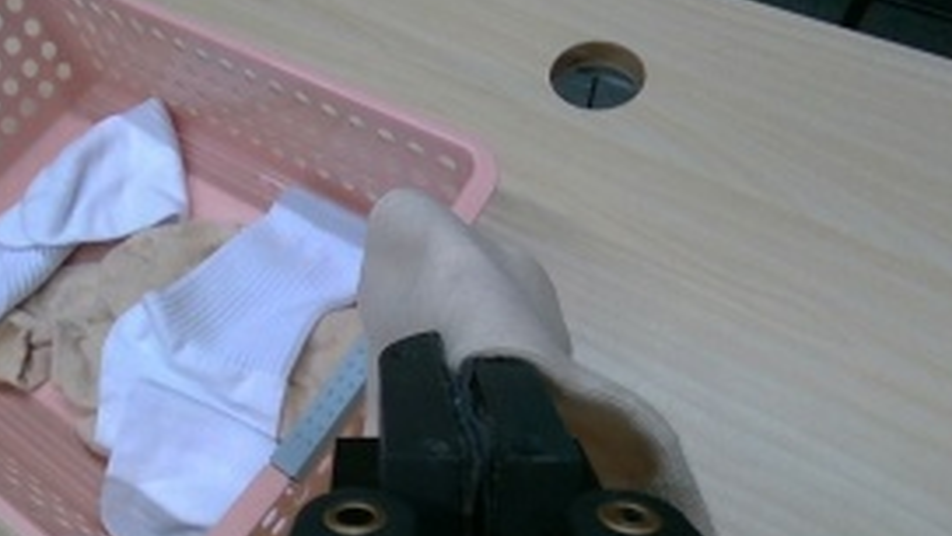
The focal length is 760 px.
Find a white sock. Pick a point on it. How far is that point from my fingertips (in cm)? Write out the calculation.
Where the fingertips would meet: pixel (440, 394), depth ~ 11.2 cm
White sock: pixel (204, 345), depth ~ 33.7 cm
Forward = object depth - fingertip depth = 33.7 - 11.2 = 22.5 cm
Right of the fingertips ~ -8.6 cm
Down from the fingertips ~ -0.8 cm
Straight-line distance = sqrt(forward**2 + right**2 + down**2) = sqrt(22.5**2 + (-8.6)**2 + (-0.8)**2) = 24.1 cm
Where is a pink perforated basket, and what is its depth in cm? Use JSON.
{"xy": [50, 50], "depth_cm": 42.1}
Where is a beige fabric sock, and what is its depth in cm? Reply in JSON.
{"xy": [456, 285], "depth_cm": 13.0}
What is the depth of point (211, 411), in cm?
33.1
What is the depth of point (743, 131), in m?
0.377
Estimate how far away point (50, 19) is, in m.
0.410
